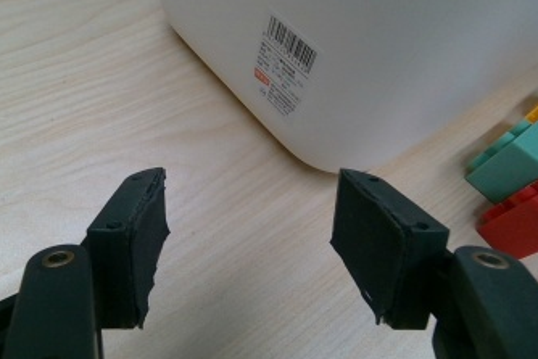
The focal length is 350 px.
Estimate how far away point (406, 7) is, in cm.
9.7
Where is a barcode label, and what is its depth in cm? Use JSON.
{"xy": [281, 33], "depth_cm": 12.8}
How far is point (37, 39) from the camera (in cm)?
20.2
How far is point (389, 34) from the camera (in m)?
0.10
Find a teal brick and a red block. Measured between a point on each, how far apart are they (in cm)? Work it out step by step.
Teal brick: at (524, 155), depth ≈ 15.5 cm
Red block: at (522, 227), depth ≈ 14.6 cm
Gap in the image plane ≈ 3.2 cm
Depth gap = 15.5 − 14.6 = 0.9 cm
Straight-line distance = √(gap in the image plane² + depth gap²) = √(3.2² + 0.9²) = 3.3 cm
